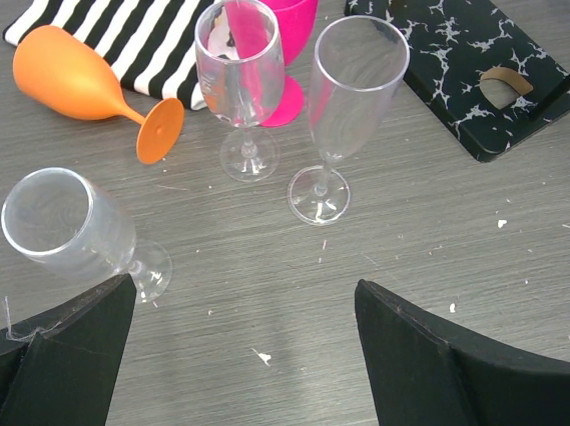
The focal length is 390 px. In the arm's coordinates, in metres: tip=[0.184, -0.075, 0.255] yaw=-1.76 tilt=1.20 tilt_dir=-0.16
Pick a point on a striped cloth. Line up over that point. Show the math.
Striped cloth: pixel (143, 37)
Spot straight below the gripper: (260, 337)
Error right in the image ~ -0.145 m
Error up in the image ~ 0.360 m
Image right, in the arm's axes = (cos(yaw), sin(yaw)) = (cos(-1.76), sin(-1.76)) = (-0.188, -0.982)
Image up, in the arm's axes = (-sin(yaw), cos(yaw)) = (0.982, -0.188)
Move = error right * image right + error up * image up = -0.145 * (-0.188, -0.982) + 0.360 * (0.982, -0.188) = (0.381, 0.075) m
Target = tip + move = (0.184, -0.075) + (0.381, 0.075) = (0.565, 0.000) m
Length of the move = sqrt(0.381**2 + 0.075**2) = 0.388 m
Lined up to begin with (within 0.02 m)? 0.388 >= 0.02, so no
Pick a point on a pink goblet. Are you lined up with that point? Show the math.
Pink goblet: pixel (295, 22)
Spot straight below the gripper: (260, 337)
Error right in the image ~ 0.031 m
Error up in the image ~ 0.231 m
Image right, in the arm's axes = (cos(yaw), sin(yaw)) = (cos(-1.76), sin(-1.76)) = (-0.188, -0.982)
Image up, in the arm's axes = (-sin(yaw), cos(yaw)) = (0.982, -0.188)
Move = error right * image right + error up * image up = 0.031 * (-0.188, -0.982) + 0.231 * (0.982, -0.188) = (0.221, -0.074) m
Target = tip + move = (0.184, -0.075) + (0.221, -0.074) = (0.405, -0.149) m
Length of the move = sqrt(0.221**2 + (-0.074)**2) = 0.233 m
Lined up (within 0.02 m)? 0.233 >= 0.02, so no
